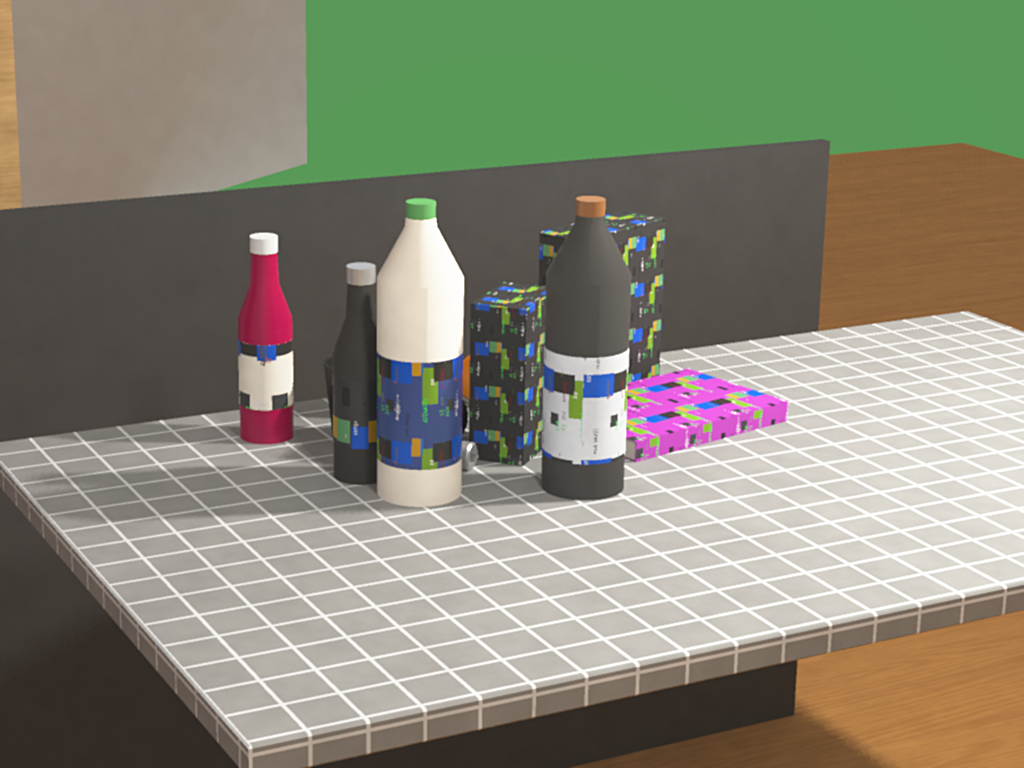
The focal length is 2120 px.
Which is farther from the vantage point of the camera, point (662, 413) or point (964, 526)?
point (662, 413)

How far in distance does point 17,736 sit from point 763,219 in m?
1.32

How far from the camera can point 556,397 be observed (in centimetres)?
219.4

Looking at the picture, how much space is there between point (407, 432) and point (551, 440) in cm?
15.5

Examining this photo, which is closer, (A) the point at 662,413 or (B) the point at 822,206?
(A) the point at 662,413

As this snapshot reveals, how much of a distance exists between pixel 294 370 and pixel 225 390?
0.10 meters

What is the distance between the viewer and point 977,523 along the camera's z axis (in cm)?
217.0

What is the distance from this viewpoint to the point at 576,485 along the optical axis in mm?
2210

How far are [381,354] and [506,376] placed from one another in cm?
18.1

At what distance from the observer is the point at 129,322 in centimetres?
277.7

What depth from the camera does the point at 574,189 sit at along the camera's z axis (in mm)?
3040

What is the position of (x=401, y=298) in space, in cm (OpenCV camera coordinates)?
(-11.1, -8.6, 212.6)

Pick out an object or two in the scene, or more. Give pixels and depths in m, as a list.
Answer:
- bottle (586, 361): 2.169 m

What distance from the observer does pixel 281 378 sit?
235.3 cm

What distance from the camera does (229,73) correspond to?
7337 mm

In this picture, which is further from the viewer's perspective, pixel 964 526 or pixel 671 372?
pixel 671 372

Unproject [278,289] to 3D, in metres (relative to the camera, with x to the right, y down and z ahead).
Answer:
(-0.257, -0.104, 2.339)

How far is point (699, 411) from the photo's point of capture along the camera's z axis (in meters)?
2.43
